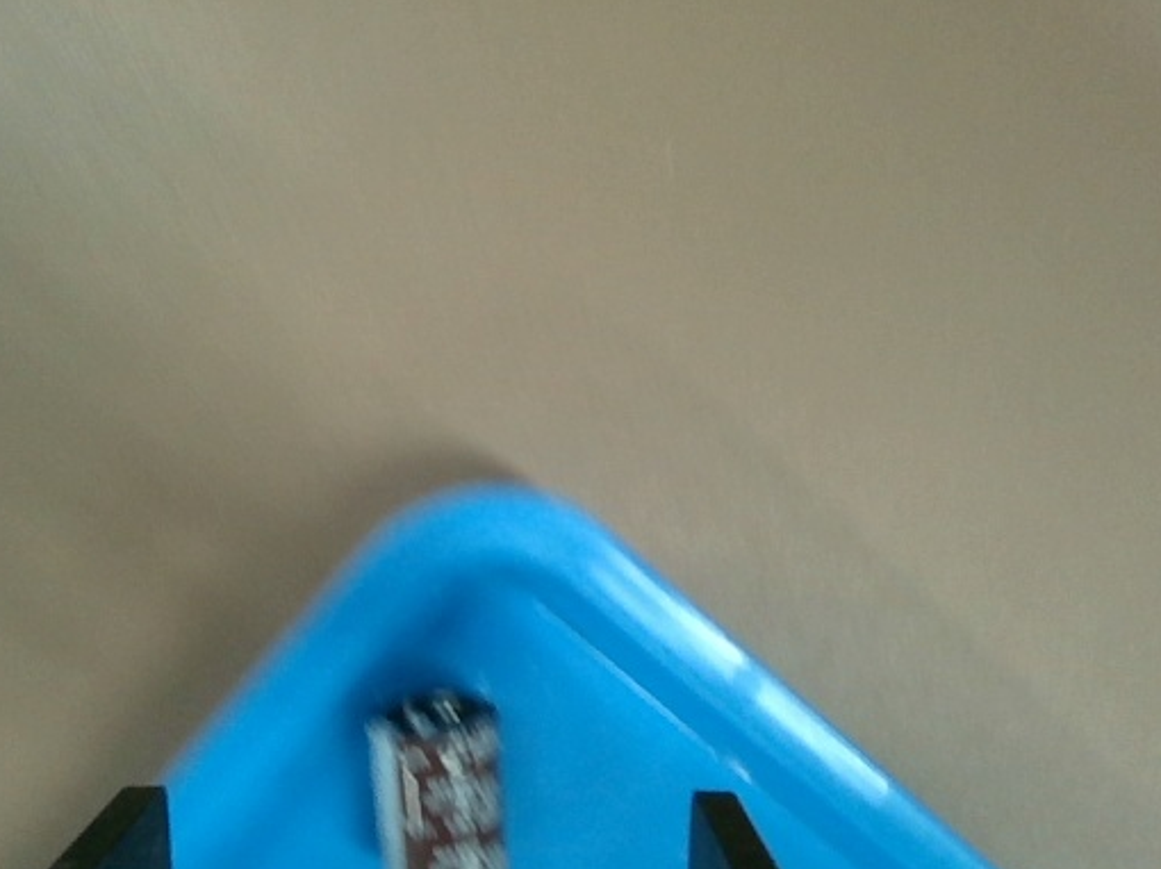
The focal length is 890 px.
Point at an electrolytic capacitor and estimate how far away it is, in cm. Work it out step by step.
Location: (440, 808)
Edge pixels: (377, 815), (504, 801)
Span in the image = √((504 − 377)² + (815 − 801)²) = 128 px
True span ≈ 2.9 cm
Distance from the camera = focal length × true span ÷ span in the image = 890 × 2.9 ÷ 128 = 20.2 cm
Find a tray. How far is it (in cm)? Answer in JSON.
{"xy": [663, 631], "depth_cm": 18.8}
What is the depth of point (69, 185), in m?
0.20
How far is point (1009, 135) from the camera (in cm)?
21.2
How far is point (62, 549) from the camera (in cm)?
20.5
